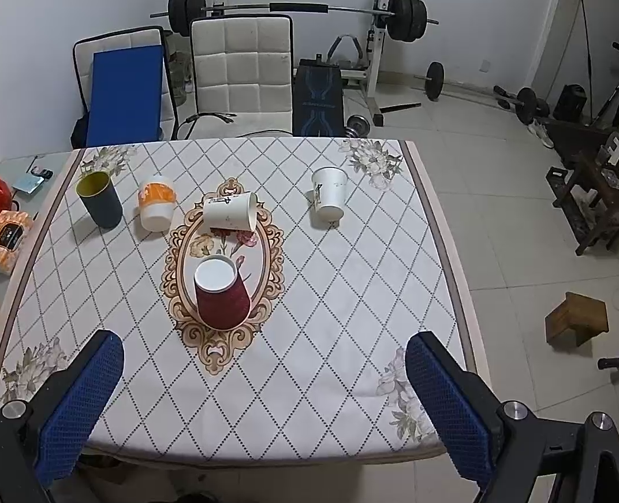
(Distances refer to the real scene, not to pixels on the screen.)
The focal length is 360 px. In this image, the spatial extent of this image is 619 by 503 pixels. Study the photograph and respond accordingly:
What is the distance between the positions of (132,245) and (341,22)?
2228 mm

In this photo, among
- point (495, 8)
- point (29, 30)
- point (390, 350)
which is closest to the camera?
point (390, 350)

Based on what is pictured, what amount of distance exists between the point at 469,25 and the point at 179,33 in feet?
6.910

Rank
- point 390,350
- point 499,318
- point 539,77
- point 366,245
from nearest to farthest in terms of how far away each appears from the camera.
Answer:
point 390,350, point 366,245, point 499,318, point 539,77

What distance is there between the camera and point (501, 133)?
2.330 metres

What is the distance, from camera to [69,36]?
3.302 feet

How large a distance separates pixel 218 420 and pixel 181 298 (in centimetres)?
21.9

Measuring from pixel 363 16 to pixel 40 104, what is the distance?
2091mm

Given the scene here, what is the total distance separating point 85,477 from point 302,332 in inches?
41.75

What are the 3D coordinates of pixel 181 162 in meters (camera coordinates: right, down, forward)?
(-0.298, -0.208, 0.776)

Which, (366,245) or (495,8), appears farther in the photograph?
(495,8)

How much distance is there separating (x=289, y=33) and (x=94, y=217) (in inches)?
40.46

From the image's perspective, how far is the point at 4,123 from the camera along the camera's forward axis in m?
0.749

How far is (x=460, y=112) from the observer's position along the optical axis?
7.986ft

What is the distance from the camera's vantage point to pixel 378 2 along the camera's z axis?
178.6cm

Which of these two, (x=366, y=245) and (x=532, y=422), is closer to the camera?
(x=532, y=422)

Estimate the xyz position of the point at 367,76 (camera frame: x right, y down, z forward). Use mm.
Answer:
(439, -1215, 2273)

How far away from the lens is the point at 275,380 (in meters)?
0.516

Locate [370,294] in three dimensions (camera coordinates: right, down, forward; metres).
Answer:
(0.109, 0.075, 0.617)

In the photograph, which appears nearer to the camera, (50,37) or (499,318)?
(50,37)

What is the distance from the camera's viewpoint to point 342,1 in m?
1.992

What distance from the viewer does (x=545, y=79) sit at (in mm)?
2400

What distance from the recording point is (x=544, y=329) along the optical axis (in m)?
1.398
